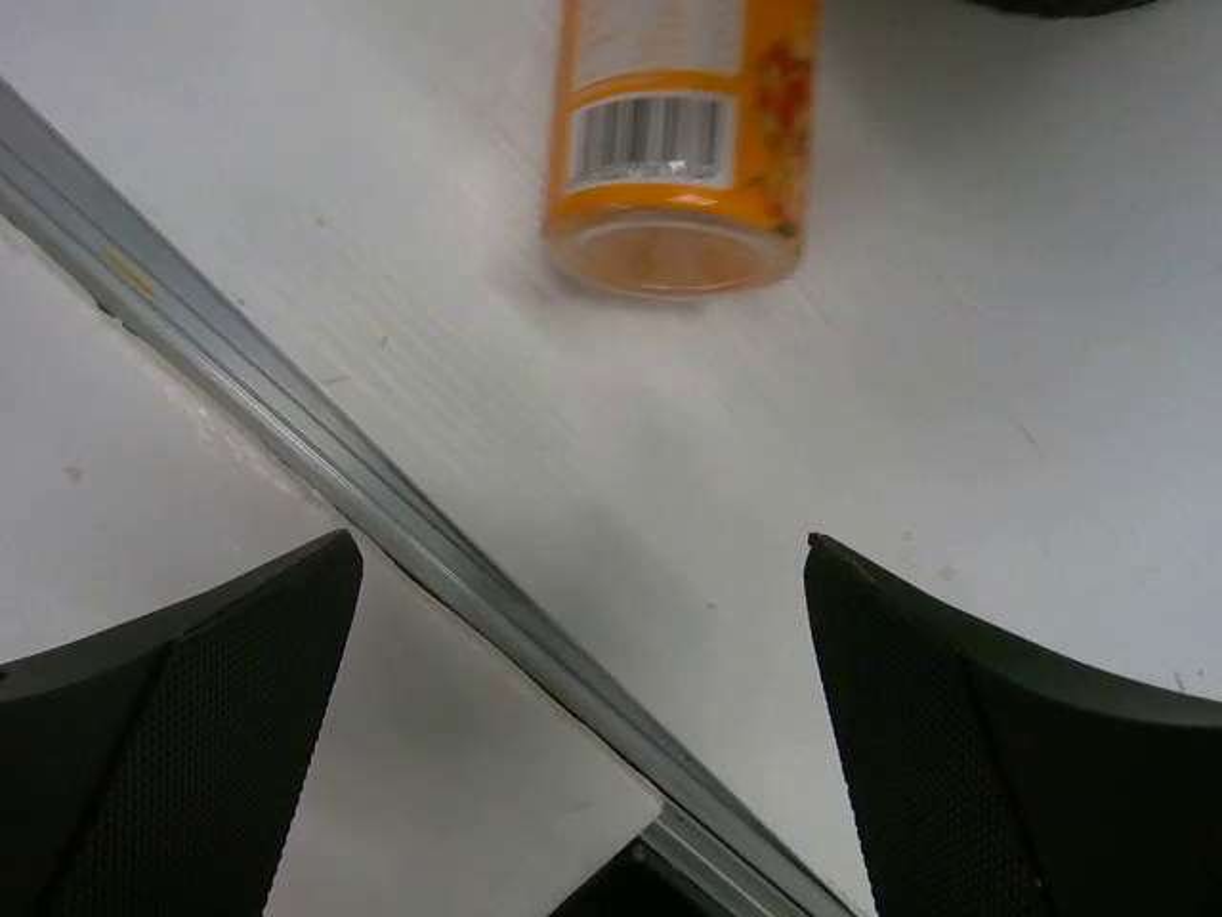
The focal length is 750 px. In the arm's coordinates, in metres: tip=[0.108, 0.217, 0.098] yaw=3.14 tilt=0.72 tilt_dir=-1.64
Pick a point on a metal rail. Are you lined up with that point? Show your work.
Metal rail: at (382, 516)
Where the gripper would land if it went straight down: (576, 477)
Gap right in the picture ≈ -0.060 m
Gap up in the picture ≈ -0.012 m
Picture right, in the arm's axes = (cos(yaw), sin(yaw)) = (cos(3.14), sin(3.14)) = (-1.000, 0.002)
Picture up, in the arm's axes = (-sin(yaw), cos(yaw)) = (-0.002, -1.000)
Move = gap right × picture right + gap up × picture up = -0.060 × (-1.000, 0.002) + (-0.012) × (-0.002, -1.000) = (0.060, 0.012) m
Target = tip + move = (0.108, 0.217) + (0.060, 0.012) = (0.168, 0.229) m
Distance to move = √(0.060² + 0.012²) = 0.061 m
Lined up (within 0.02 m)? 0.061 ≥ 0.02, so no
